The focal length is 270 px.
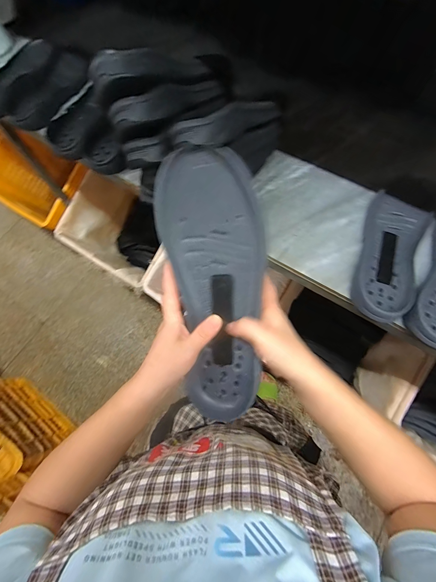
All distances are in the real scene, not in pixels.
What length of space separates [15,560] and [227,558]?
7.31 inches

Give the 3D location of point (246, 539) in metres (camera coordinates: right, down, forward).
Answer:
(0.020, 0.179, 0.193)

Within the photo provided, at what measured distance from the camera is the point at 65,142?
604 millimetres

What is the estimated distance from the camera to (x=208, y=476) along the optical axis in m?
0.237

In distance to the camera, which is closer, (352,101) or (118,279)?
(352,101)

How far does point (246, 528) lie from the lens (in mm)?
197

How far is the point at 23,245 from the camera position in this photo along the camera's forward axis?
5.374ft

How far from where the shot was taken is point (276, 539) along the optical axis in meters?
0.185

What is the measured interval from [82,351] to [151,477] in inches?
53.08

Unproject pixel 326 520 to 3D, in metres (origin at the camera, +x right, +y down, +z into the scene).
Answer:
(0.081, 0.171, 0.200)

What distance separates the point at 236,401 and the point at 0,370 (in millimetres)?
1591

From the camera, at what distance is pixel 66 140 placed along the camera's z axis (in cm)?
60.7

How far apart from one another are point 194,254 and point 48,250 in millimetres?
1651

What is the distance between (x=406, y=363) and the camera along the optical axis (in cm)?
87.2

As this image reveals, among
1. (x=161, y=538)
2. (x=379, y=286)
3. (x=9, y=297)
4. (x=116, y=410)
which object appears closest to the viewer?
(x=161, y=538)

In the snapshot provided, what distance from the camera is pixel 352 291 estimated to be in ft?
1.576

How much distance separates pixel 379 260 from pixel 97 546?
1.788ft

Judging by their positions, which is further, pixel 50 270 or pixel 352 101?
pixel 50 270

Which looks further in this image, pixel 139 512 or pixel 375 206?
pixel 375 206

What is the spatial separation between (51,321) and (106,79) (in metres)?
1.418

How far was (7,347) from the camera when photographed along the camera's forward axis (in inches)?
56.43

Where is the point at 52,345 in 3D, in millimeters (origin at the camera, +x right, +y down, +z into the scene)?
(-884, 290, 1433)

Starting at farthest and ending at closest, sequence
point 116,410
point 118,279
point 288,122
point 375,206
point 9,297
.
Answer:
point 9,297, point 118,279, point 288,122, point 375,206, point 116,410
